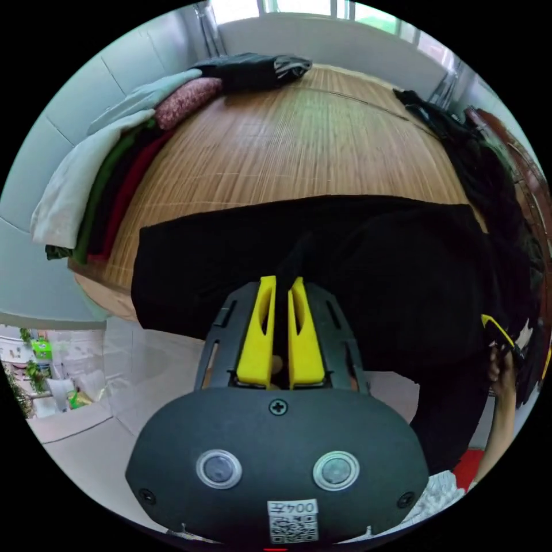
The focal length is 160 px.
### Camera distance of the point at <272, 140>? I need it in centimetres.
30.7cm

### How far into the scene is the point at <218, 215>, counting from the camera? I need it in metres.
0.251m

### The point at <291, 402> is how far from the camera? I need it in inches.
1.8in

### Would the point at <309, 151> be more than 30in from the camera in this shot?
No

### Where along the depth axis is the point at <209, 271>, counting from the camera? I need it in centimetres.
23.9cm

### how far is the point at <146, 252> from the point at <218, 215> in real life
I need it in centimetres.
16.7cm

